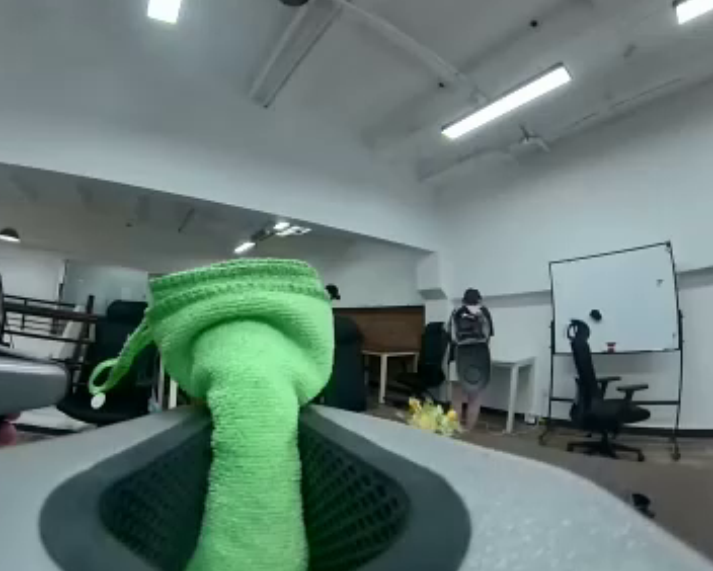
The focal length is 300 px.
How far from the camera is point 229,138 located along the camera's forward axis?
243.7cm

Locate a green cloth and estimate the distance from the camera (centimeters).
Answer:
[248, 357], 8.9 centimeters

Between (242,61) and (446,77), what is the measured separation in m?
1.894

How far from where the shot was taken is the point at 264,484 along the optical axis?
0.078 metres

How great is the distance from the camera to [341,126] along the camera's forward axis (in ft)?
10.897

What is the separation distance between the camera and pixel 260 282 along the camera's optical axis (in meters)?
0.100

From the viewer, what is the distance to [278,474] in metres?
0.080

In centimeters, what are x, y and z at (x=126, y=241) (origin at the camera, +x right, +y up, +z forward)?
(-450.4, 81.5, 487.0)

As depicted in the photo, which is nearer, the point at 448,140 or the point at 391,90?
the point at 391,90

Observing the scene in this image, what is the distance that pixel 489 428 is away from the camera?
3174 mm

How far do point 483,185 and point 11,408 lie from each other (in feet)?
14.351

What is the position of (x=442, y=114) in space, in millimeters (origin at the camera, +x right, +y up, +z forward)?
(1015, 1806, 3116)

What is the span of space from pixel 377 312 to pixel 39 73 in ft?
17.368

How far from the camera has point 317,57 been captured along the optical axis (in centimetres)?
227.4

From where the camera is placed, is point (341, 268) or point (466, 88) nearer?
point (466, 88)

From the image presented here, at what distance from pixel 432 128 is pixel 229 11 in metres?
2.362

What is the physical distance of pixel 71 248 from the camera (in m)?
4.136

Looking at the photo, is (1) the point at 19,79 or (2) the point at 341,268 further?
(2) the point at 341,268
